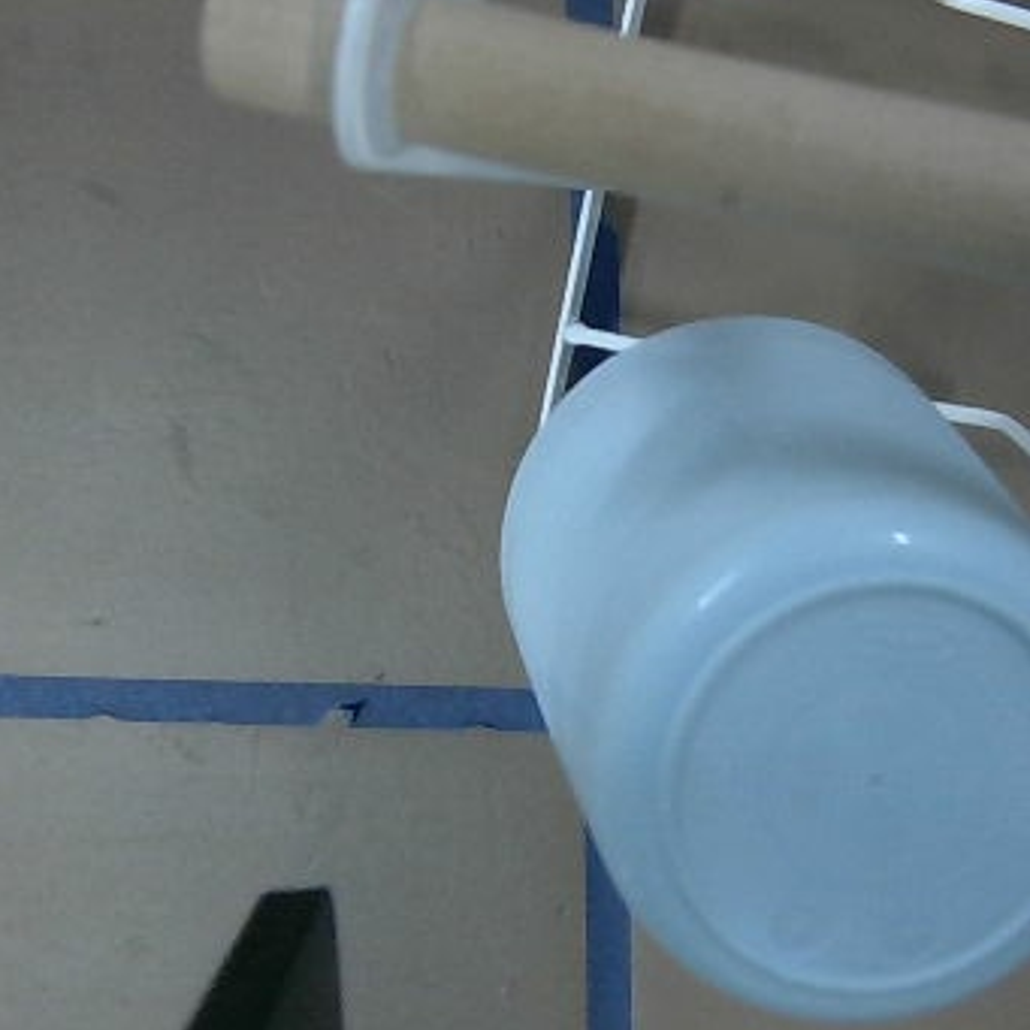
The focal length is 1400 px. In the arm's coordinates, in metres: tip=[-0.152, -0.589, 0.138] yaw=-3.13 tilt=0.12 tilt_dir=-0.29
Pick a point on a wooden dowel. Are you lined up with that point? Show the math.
Wooden dowel: pixel (889, 137)
Spot straight below the gripper: (758, 924)
Offset right in the image ≈ 0.014 m
Offset up in the image ≈ 0.084 m
Image right, in the arm's axes = (cos(yaw), sin(yaw)) = (cos(-3.13), sin(-3.13)) = (-1.000, -0.012)
Image up, in the arm's axes = (-sin(yaw), cos(yaw)) = (0.012, -1.000)
Move = offset right × image right + offset up × image up = 0.014 × (-1.000, -0.012) + 0.084 × (0.012, -1.000) = (-0.013, -0.084) m
New position = tip + move = (-0.152, -0.589) + (-0.013, -0.084) = (-0.165, -0.673) m
Distance to move = √((-0.013)² + (-0.084)²) = 0.085 m
Lined up (within 0.02 m)? 0.085 ≥ 0.02, so no
